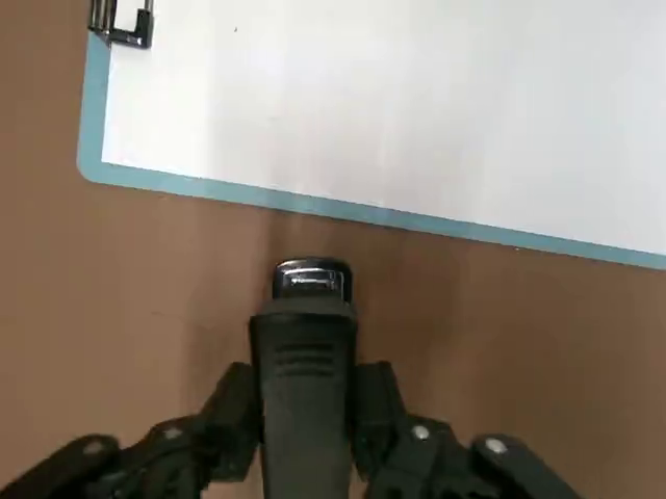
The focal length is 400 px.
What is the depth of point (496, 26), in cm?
19.4
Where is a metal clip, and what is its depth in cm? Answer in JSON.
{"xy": [128, 35], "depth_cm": 17.8}
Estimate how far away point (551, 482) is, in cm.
8.2
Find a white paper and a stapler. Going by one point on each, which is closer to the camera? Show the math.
White paper: at (416, 104), depth ≈ 19.6 cm
Stapler: at (303, 364), depth ≈ 11.5 cm
Depths: 11.5 < 19.6
Closer to the camera: stapler
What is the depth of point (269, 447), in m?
0.122
